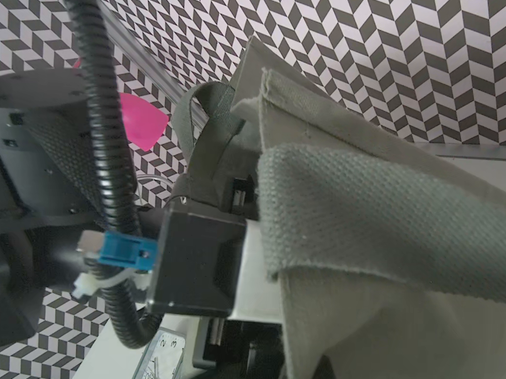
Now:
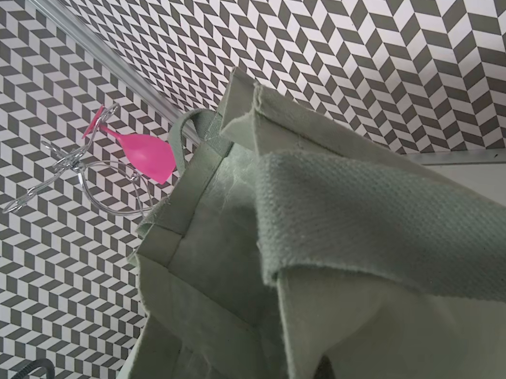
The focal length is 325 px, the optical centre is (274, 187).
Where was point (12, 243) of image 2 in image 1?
out of view
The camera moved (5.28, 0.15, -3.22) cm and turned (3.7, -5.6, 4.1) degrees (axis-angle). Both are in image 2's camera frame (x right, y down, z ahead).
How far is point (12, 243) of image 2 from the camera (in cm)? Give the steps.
Match in image 1: out of view, so can't triangulate
Estimated depth ≈ 68.5 cm
